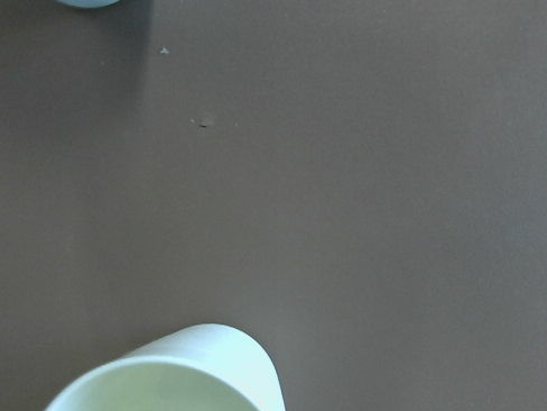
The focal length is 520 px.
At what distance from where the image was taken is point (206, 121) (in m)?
0.222

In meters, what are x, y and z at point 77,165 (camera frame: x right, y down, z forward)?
(-0.084, -0.017, 0.225)

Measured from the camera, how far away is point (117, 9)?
0.224 metres

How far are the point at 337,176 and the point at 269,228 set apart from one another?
0.036 m

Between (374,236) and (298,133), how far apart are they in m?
0.054

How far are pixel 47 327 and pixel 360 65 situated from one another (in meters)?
0.175

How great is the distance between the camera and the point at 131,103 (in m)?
0.223

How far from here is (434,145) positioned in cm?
21.6

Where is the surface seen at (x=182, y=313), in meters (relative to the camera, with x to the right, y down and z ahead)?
(-0.039, 0.046, 0.223)

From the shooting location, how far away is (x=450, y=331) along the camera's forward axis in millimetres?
217

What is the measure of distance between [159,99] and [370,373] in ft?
0.482

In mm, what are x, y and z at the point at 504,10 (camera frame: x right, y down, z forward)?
(97, -81, 214)

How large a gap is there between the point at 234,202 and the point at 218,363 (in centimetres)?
8.2

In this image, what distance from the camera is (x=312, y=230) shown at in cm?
22.0

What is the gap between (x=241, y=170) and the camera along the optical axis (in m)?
0.221

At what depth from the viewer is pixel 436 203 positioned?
21.6 centimetres

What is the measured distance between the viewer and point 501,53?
0.214 metres

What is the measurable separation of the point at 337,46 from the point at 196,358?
0.457 feet
